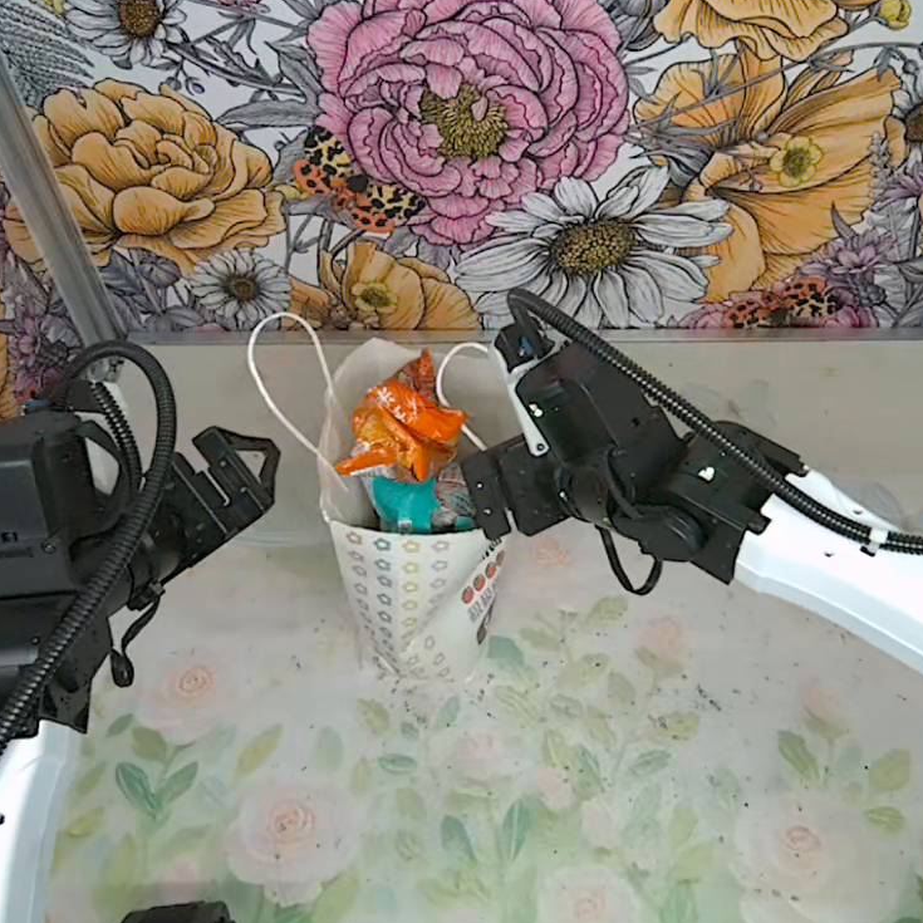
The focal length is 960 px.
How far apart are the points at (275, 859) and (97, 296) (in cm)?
73.1
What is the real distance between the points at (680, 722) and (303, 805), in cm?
35.7
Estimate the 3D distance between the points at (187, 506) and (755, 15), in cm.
72.8
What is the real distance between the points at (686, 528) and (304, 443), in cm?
35.9
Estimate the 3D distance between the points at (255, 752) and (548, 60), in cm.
74.4
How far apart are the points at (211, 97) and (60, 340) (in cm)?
37.9
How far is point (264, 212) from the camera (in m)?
1.130
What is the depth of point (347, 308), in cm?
125.0
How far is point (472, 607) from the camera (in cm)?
90.9
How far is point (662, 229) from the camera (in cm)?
115.1
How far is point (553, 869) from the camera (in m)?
0.826
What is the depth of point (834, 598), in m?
0.512
